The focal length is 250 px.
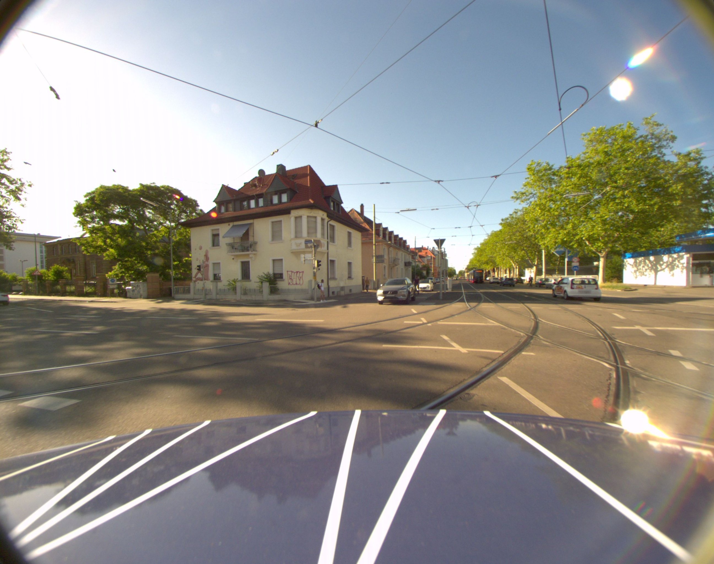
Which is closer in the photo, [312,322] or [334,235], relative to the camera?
[312,322]

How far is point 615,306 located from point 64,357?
20256 millimetres

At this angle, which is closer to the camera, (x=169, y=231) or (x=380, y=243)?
(x=169, y=231)

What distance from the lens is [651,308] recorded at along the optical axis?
11483 millimetres

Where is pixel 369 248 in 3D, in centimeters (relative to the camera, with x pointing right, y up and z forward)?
(170, 571, 3915)

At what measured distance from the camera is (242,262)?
23.5m

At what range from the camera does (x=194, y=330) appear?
871cm

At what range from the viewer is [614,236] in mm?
26051

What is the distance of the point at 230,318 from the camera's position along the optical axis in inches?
458

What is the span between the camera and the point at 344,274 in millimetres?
25783

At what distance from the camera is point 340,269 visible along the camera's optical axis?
82.0ft

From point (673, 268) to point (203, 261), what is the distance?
4531 cm

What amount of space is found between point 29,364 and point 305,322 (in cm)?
663

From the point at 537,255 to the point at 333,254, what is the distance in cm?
4673

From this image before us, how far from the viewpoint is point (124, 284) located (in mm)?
27528

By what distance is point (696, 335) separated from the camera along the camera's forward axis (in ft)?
20.3

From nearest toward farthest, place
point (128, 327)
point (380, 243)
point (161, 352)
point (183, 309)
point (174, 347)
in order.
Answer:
1. point (161, 352)
2. point (174, 347)
3. point (128, 327)
4. point (183, 309)
5. point (380, 243)

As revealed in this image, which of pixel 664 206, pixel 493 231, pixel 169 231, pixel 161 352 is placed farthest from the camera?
pixel 493 231

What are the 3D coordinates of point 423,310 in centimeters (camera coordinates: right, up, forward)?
(301, -120, 1157)

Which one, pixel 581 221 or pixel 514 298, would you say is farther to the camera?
pixel 581 221

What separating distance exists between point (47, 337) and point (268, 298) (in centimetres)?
1201

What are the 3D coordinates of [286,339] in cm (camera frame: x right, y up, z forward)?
(-202, -153, 701)

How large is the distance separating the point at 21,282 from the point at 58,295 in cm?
2082
